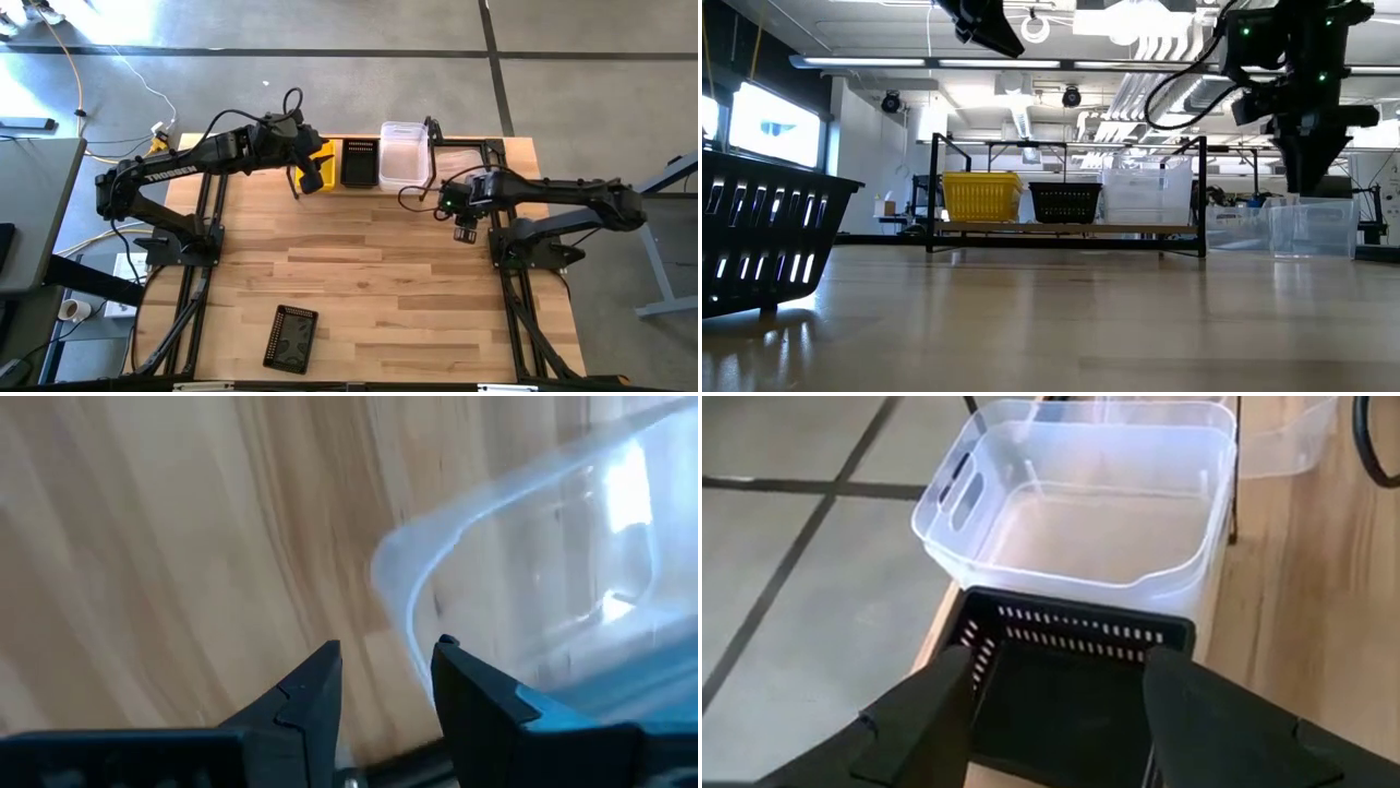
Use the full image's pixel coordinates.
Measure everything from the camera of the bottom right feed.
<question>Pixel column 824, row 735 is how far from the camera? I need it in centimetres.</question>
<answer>145.8</answer>
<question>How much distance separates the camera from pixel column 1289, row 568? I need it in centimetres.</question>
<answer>45.2</answer>
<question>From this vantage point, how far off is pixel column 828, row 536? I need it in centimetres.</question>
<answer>191.5</answer>
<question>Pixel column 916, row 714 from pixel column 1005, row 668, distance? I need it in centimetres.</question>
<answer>38.4</answer>
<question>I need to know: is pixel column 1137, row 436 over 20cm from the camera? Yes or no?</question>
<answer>Yes.</answer>
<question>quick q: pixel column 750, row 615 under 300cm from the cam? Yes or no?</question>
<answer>Yes.</answer>
